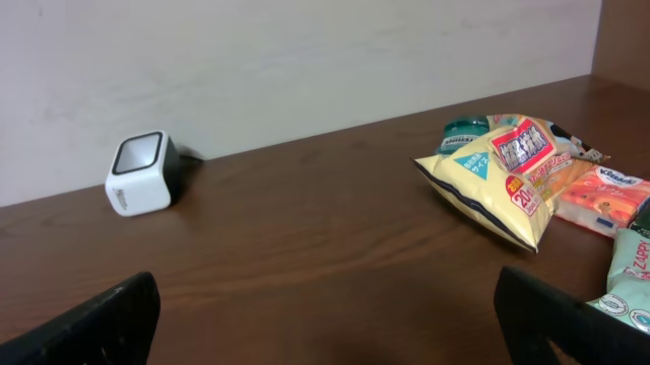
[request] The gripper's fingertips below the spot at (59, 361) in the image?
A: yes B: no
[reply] B
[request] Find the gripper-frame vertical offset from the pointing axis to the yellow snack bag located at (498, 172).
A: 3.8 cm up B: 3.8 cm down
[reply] B
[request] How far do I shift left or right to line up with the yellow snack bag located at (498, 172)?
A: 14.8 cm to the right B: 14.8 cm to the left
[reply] A
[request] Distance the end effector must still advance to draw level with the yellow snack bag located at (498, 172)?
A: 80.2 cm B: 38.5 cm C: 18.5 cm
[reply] C
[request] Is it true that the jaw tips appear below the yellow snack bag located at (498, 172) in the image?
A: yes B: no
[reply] A
